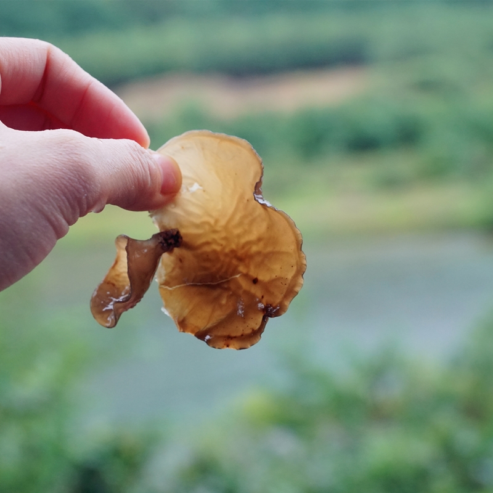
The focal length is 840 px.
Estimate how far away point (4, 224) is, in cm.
22.3
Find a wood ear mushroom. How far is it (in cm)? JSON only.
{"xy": [217, 247], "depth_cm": 27.2}
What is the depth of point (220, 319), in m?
0.269
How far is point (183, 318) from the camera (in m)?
0.273
